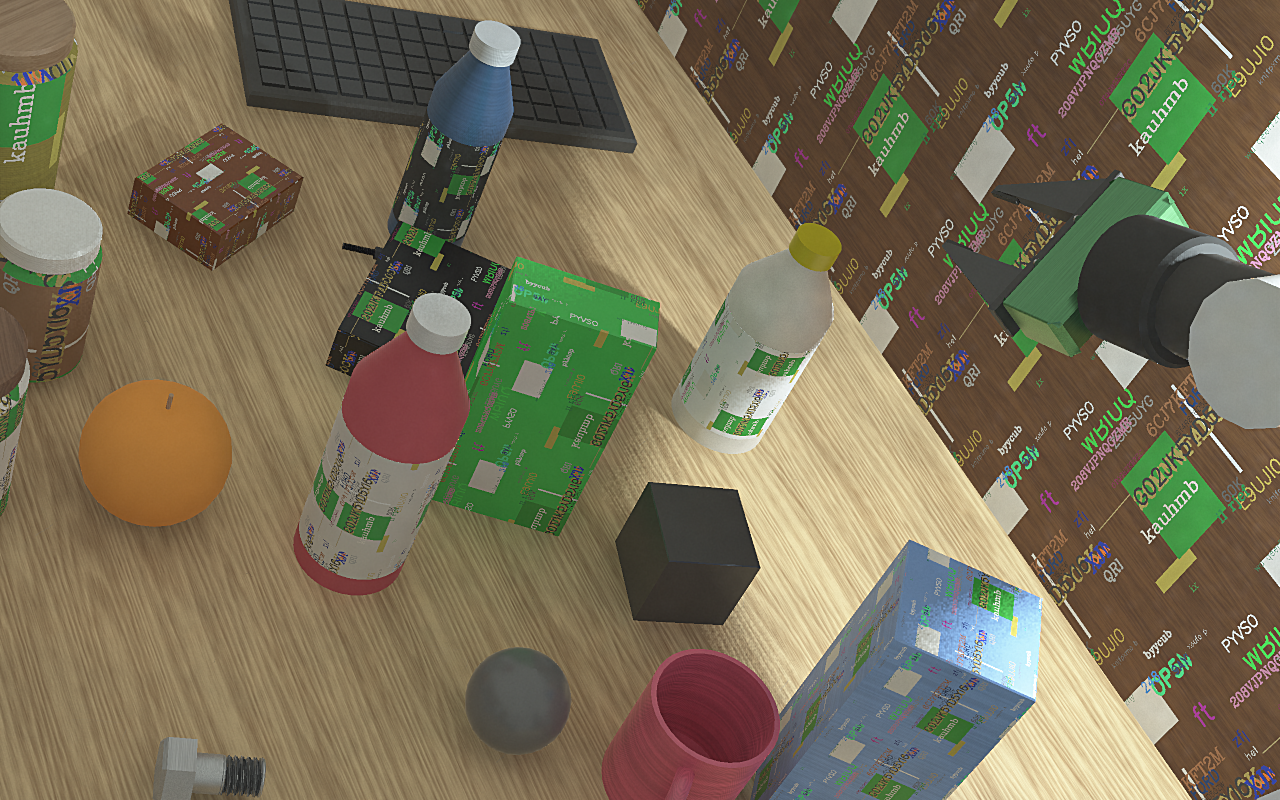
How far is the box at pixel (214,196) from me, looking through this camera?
Roughly 110.5 centimeters
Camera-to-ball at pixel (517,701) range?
Roughly 90.1 centimeters
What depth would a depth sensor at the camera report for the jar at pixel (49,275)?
Roughly 93.5 centimeters
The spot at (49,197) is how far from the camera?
Roughly 95.2 centimeters
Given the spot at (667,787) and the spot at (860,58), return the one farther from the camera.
The spot at (860,58)
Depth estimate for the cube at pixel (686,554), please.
Roughly 100.3 centimeters
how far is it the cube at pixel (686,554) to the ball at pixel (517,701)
Roughly 15.2 centimeters
